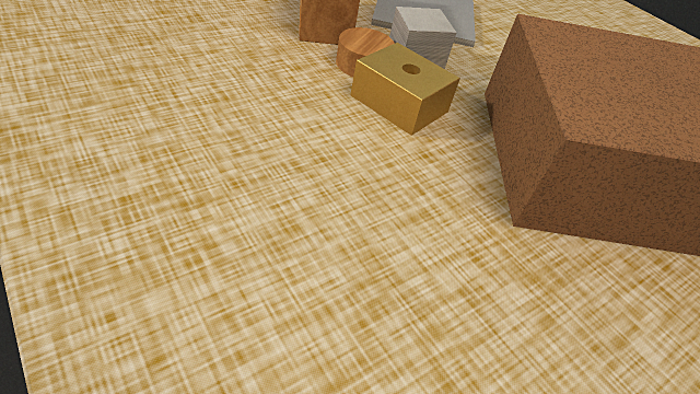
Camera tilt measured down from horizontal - 45 deg
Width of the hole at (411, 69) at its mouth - 14 millimetres
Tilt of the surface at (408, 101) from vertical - 0 deg
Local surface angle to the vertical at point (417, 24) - 89 deg
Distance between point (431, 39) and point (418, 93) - 82 millimetres
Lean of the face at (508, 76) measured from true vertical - 0 deg
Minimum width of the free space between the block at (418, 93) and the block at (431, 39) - 9 millimetres
